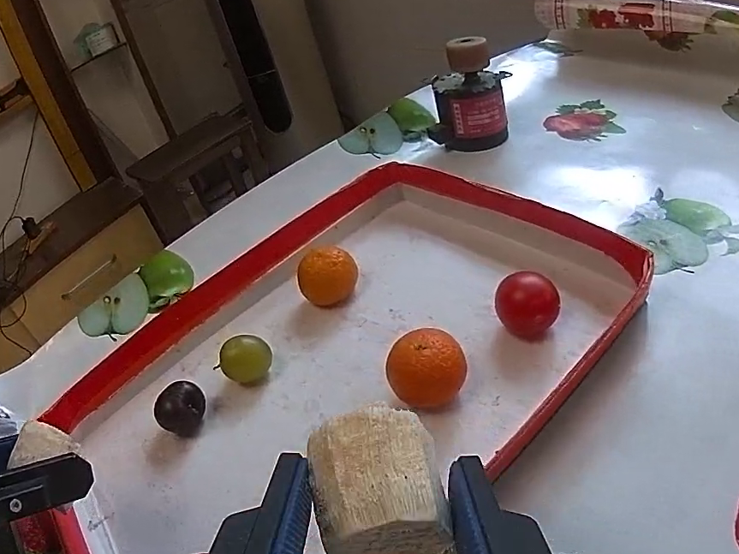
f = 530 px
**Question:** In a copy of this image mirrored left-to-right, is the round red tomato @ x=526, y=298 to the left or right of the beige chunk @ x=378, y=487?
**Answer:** left

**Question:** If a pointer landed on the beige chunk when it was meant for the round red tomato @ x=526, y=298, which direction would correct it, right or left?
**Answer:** right

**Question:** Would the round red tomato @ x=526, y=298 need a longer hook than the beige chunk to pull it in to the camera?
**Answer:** yes

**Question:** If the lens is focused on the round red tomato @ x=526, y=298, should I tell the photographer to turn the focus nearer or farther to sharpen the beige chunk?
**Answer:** nearer

